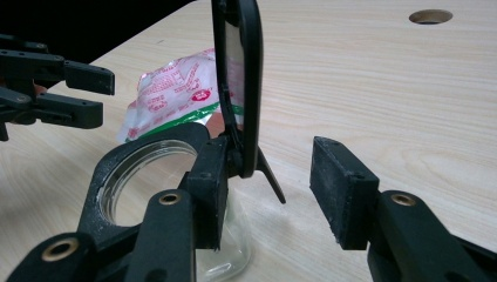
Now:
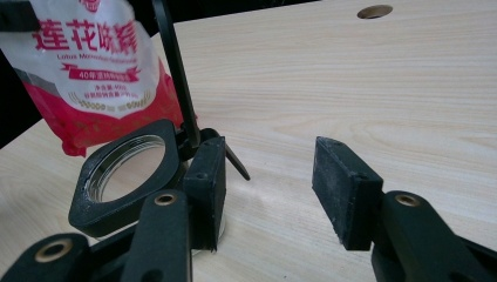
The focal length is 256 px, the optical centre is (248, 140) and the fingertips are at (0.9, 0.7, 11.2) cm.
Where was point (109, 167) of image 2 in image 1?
[125, 173]
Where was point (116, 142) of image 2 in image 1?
[138, 144]
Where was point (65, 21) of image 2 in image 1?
out of view
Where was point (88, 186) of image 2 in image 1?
[101, 196]
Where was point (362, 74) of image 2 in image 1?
[416, 90]
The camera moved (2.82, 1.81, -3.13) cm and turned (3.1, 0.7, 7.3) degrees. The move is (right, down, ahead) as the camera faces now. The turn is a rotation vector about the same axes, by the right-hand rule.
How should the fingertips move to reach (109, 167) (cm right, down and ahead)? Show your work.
Match in image 1: (125, 173)
Lens distortion: small
Corrected for the turn = (125, 173) rotated by (-3.1, -0.7, -7.3) degrees = (126, 203)
Parallax in y = 203 − 167 = 36 px
Pixels from centre = 203 − 140 = 63 px
Depth = (focal length × move down − pixels from centre × move ahead) ÷ parallax = (256 × 1.81 − 63 × (-3.13)) ÷ 36 = (463.36 − (-197.19)) ÷ 36 = 660.55 ÷ 36 = 18.3 cm
Right of the camera = (x − centre x) × depth ÷ focal length = (109 − 248) × 18.3 ÷ 256 = -9.9 cm
Down from the camera = (y − centre y) × depth ÷ focal length = (167 − 140) × 18.3 ÷ 256 = 1.9 cm
Offset = (right, down, depth) − fingertips = (-9.9, 1.9, 18.3) − (0.9, 0.7, 11.2) = (-10.8, 1.2, 7.1) cm
Is that point where the fingertips would close? no
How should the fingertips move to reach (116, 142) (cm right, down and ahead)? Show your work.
Match in image 1: (138, 144)
Lens distortion: small
Corrected for the turn = (138, 144) rotated by (-3.1, -0.7, -7.3) degrees = (136, 172)
Parallax in y = 172 − 142 = 30 px
Pixels from centre = 172 − 140 = 32 px
Depth = (focal length × move down − pixels from centre × move ahead) ÷ parallax = (256 × 1.81 − 32 × (-3.13)) ÷ 30 = (463.36 − (-100.16)) ÷ 30 = 563.52 ÷ 30 = 18.8 cm
Right of the camera = (x − centre x) × depth ÷ focal length = (116 − 248) × 18.8 ÷ 256 = -9.7 cm
Down from the camera = (y − centre y) × depth ÷ focal length = (142 − 140) × 18.8 ÷ 256 = 0.1 cm
Offset = (right, down, depth) − fingertips = (-9.7, 0.1, 18.8) − (0.9, 0.7, 11.2) = (-10.6, -0.6, 7.6) cm
Is that point where the fingertips would close? no
